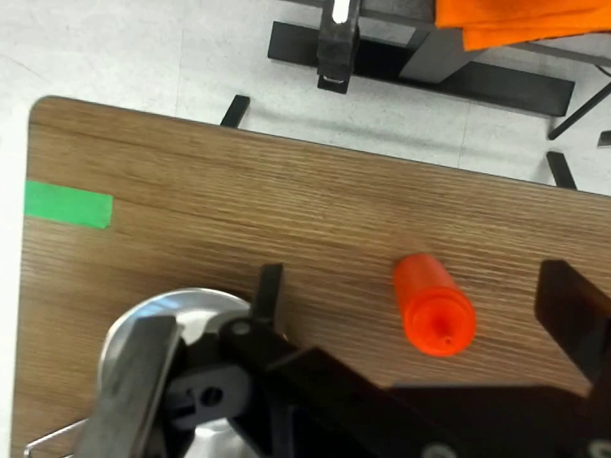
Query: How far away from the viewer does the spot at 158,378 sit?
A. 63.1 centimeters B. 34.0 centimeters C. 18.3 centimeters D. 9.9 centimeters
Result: D
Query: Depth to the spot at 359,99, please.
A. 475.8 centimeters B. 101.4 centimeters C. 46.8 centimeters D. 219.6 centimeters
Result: B
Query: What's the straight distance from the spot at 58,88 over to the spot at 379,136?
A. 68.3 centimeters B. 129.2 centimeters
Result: A
